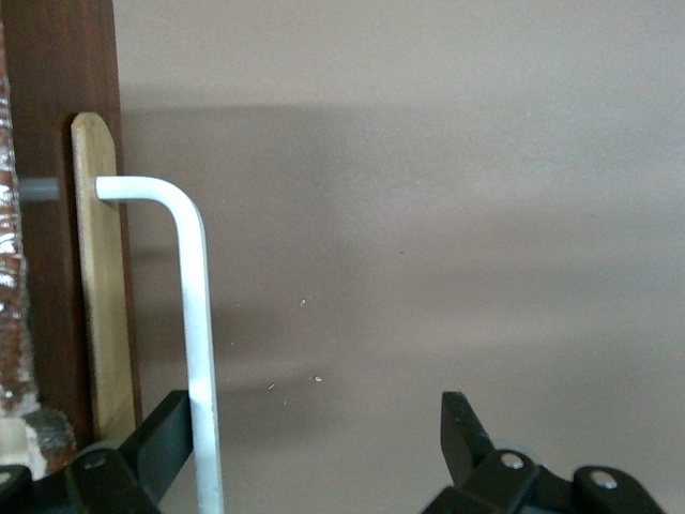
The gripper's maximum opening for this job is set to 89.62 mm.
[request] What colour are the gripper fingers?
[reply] Black
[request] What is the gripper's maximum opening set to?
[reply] 89.62 mm
[request] Depth comparison between the spot at x=358, y=448 and the white bar handle at x=195, y=321: which is farther?
[reply] The spot at x=358, y=448.
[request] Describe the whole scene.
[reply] On the left, a pale bent rod sticks out from a light wooden strip with a rounded end, next to a dark brown wooden panel. The rest of the view is mostly a smooth grey surface with soft shadows and a few small white specks. Two black gripper fingers reach in from the bottom edge.
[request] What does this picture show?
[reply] A close view of a bent rod attached to a wooden strip on a dark brown panel, above a plain grey surface, with black gripper fingers at the bottom edge.
